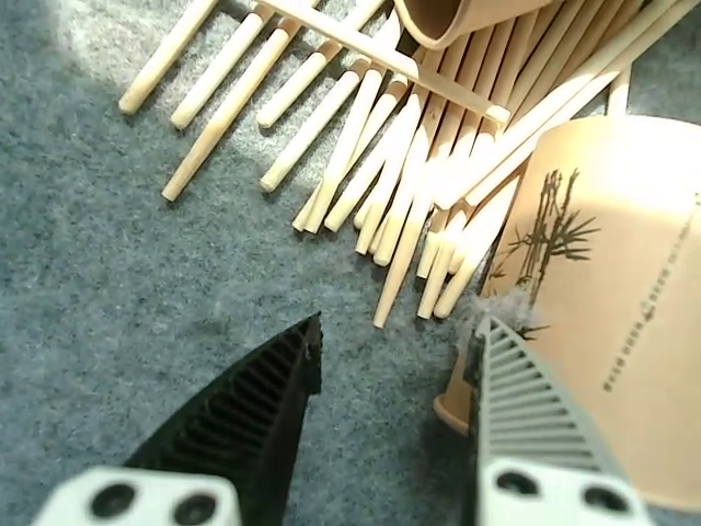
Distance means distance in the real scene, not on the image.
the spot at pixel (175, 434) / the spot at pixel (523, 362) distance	7.3 centimetres
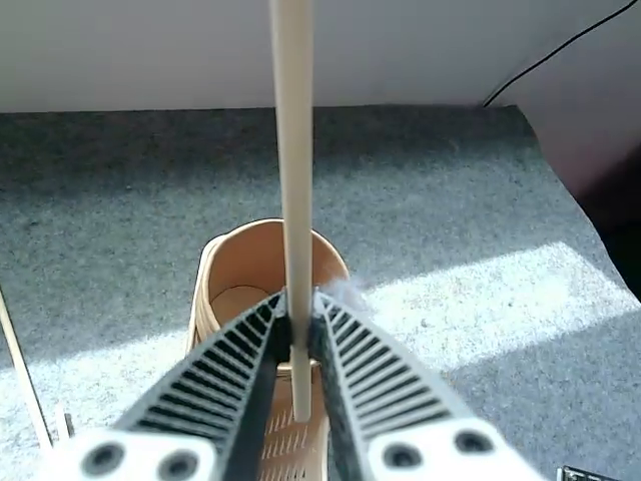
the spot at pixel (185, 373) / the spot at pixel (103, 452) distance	2.3 centimetres
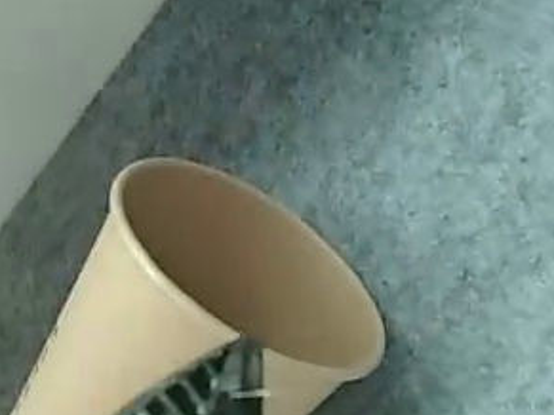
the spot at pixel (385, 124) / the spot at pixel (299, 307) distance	5.6 centimetres
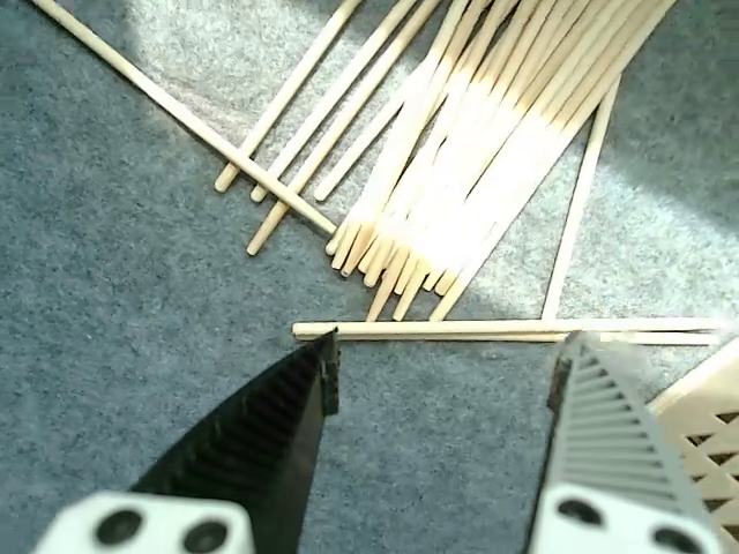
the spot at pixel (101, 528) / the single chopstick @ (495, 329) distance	19.2 centimetres
